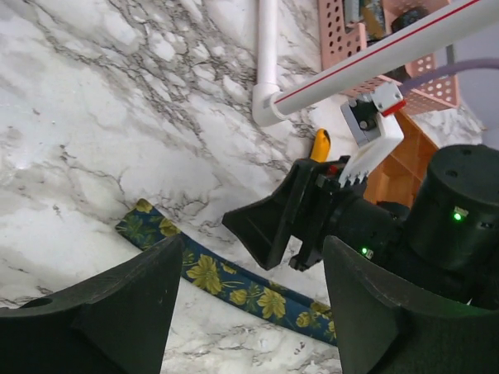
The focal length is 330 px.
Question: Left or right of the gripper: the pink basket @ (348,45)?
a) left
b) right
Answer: b

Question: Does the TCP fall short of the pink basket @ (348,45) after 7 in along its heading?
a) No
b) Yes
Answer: b

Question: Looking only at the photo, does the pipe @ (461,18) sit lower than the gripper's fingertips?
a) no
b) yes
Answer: a

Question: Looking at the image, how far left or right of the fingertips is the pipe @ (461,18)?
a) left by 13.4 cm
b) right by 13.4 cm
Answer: b

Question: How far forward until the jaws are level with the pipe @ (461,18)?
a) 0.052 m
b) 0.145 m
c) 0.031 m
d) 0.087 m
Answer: b

